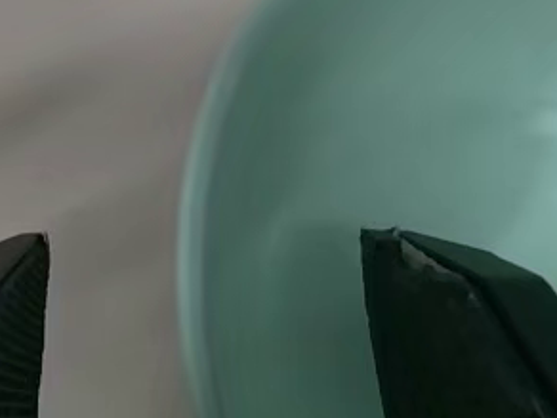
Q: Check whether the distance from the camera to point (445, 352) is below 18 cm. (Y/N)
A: Y
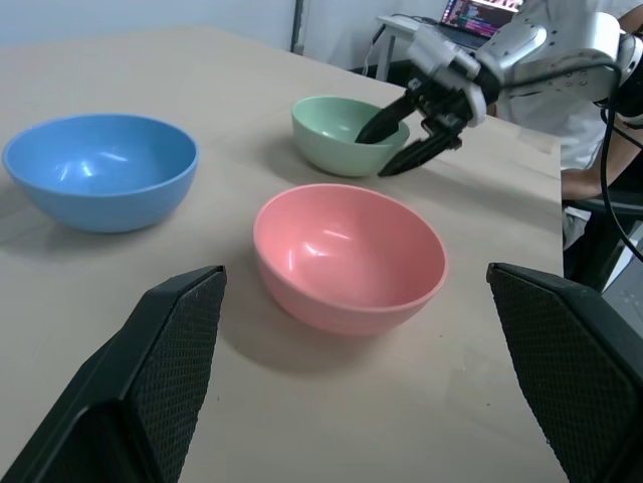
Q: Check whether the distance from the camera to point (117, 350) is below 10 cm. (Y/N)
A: Y
